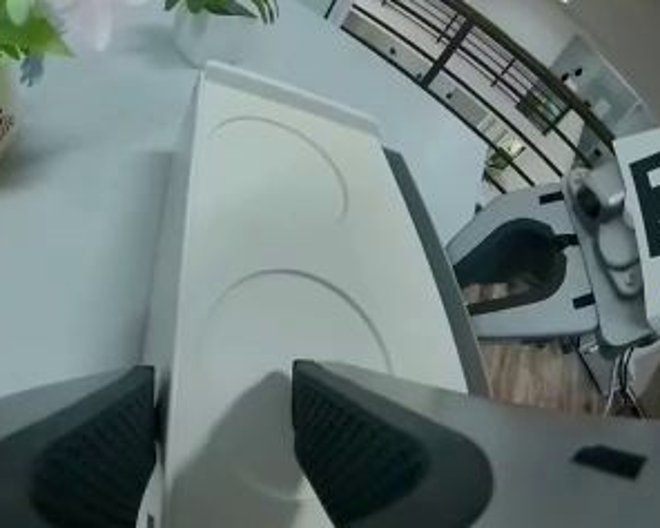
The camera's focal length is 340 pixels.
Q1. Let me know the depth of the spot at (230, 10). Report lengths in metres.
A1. About 0.267 metres

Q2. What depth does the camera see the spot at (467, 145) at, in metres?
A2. About 0.607 metres

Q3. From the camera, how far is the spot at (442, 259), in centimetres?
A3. About 20.5 centimetres

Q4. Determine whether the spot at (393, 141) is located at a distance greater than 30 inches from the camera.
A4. No

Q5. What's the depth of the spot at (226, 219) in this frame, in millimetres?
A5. About 133 millimetres

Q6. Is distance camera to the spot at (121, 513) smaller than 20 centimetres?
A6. Yes

